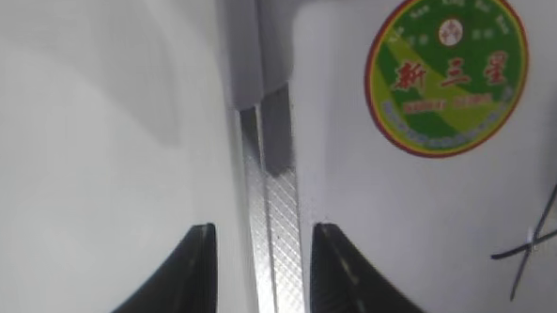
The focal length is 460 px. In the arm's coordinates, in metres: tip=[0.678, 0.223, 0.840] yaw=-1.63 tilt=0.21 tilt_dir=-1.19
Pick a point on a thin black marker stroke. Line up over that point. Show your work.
Thin black marker stroke: pixel (536, 240)
Spot straight below the gripper: (245, 214)
Error right in the picture: about 0.109 m
Error up in the picture: about -0.017 m
Picture right, in the arm's axes = (cos(yaw), sin(yaw)) = (cos(-1.63), sin(-1.63)) = (-0.059, -0.998)
Picture up, in the arm's axes = (-sin(yaw), cos(yaw)) = (0.998, -0.059)
Move = error right * picture right + error up * picture up = 0.109 * (-0.059, -0.998) + (-0.017) * (0.998, -0.059) = (-0.023, -0.108) m
New position = tip + move = (0.678, 0.223) + (-0.023, -0.108) = (0.655, 0.115) m
Distance to move = sqrt((-0.023)^2 + (-0.108)^2) = 0.110 m
Lined up before the move (within 0.02 m)? 0.110 >= 0.02, so no
